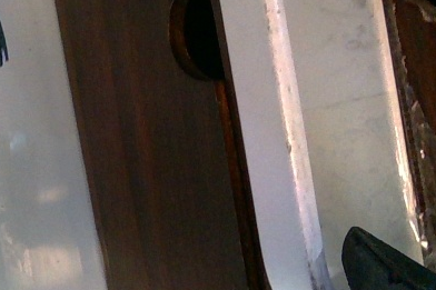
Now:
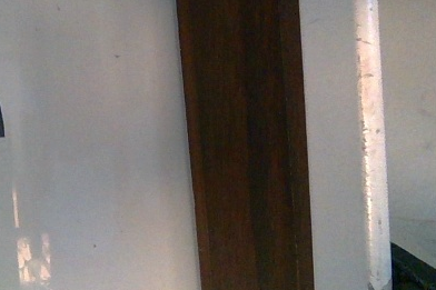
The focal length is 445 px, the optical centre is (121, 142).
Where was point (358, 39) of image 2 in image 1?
moved
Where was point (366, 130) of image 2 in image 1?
moved
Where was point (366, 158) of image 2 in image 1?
moved
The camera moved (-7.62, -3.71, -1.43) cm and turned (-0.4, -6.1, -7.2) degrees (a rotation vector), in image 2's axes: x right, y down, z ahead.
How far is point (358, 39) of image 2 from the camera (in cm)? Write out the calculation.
Match in image 1: it moved, so can't triangulate
Depth ~ 7.4 cm
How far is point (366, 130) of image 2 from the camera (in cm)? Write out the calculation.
Match in image 1: it moved, so can't triangulate
Depth ~ 7.4 cm
